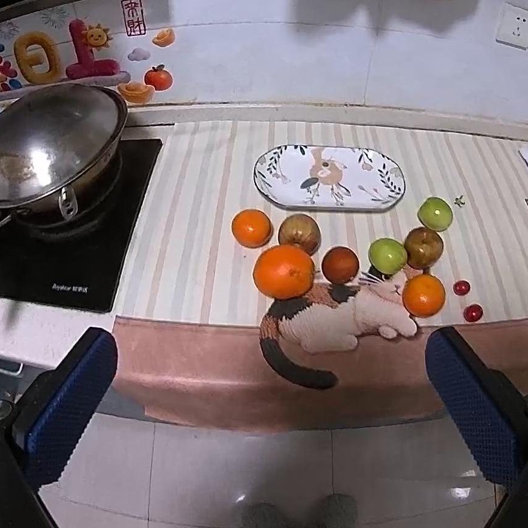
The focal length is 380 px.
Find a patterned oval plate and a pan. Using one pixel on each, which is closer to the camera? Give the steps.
Patterned oval plate: pixel (296, 176), depth ≈ 69.7 cm
Pan: pixel (41, 159), depth ≈ 48.8 cm
Comparison: 48.8 < 69.7
Answer: pan
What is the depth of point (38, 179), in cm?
47.9
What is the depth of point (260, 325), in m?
0.521
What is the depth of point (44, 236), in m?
0.600
